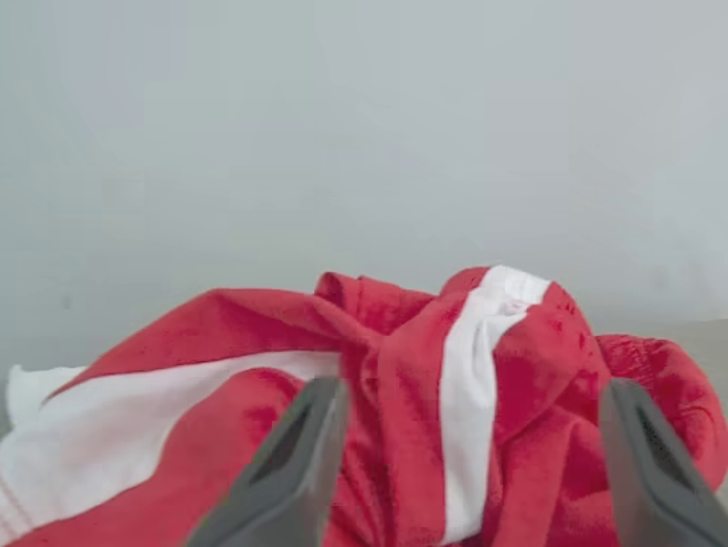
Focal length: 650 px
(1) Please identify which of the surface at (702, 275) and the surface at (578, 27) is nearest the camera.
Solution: The surface at (578, 27)
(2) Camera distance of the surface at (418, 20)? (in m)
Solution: 0.557 meters
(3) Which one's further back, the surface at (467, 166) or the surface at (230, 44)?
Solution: The surface at (467, 166)
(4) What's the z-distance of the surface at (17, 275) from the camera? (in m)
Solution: 0.540 meters
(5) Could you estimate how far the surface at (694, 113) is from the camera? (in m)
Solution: 0.721 meters
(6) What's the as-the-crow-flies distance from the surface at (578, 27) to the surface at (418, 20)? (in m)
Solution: 0.168 meters
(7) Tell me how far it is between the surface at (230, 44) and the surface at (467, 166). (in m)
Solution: 0.240 meters
